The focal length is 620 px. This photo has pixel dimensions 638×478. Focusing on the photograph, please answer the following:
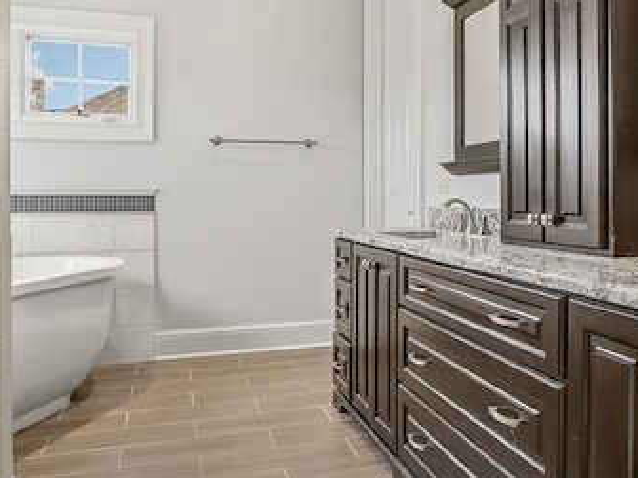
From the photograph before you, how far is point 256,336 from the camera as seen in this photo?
4322mm

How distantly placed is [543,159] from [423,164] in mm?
1510

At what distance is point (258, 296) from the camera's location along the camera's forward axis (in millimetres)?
4326

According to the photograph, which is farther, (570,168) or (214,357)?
(214,357)

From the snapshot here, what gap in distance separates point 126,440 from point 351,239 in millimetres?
1306

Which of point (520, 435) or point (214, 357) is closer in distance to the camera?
point (520, 435)

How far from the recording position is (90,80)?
13.3 feet

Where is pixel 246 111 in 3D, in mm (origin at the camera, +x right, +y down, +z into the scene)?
(-473, -870, 4245)

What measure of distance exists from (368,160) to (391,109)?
1.53 ft

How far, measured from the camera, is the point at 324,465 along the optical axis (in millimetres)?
2513

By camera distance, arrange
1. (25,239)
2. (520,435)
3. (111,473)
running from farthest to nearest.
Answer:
1. (25,239)
2. (111,473)
3. (520,435)

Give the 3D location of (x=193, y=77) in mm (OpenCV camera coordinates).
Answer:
(-808, -1071, 4152)

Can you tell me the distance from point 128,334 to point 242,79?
1.81 m

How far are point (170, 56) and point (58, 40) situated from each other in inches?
25.7

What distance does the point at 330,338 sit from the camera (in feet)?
14.6

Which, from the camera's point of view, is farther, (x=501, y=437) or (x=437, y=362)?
(x=437, y=362)

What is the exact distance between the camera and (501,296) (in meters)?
1.54

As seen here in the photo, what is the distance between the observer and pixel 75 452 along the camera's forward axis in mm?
2749

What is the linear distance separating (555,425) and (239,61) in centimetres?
345

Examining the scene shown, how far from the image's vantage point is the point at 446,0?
2895 mm

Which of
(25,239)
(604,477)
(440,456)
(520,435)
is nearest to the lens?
(604,477)

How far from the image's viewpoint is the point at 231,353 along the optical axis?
4271 millimetres

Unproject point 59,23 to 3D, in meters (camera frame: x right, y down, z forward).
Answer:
(-1.56, -1.32, 3.92)
